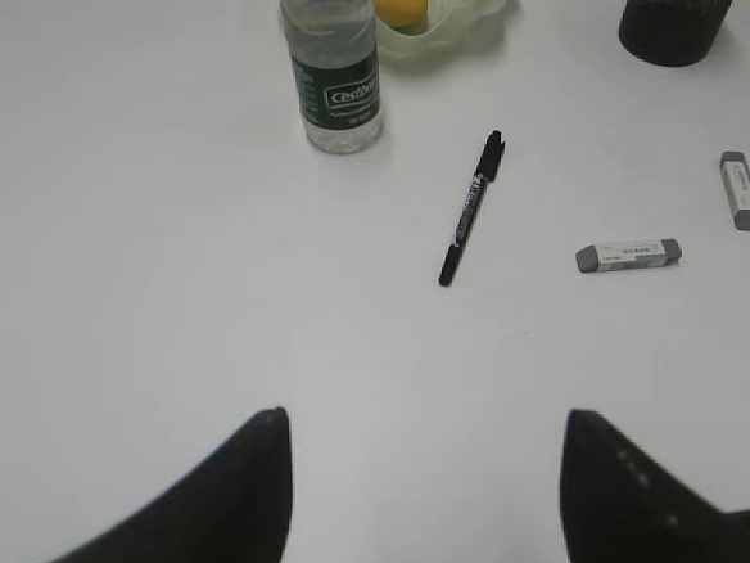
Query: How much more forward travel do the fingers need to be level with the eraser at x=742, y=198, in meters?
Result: about 0.328 m
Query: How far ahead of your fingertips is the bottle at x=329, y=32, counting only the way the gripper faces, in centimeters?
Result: about 31.7 cm
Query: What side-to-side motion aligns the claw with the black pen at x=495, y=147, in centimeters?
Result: 5.6 cm right
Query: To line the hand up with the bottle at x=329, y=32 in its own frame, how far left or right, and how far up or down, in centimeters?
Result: 5.5 cm left, then 7.8 cm up
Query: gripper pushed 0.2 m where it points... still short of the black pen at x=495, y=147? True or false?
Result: true
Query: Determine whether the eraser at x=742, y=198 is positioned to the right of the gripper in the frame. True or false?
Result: true
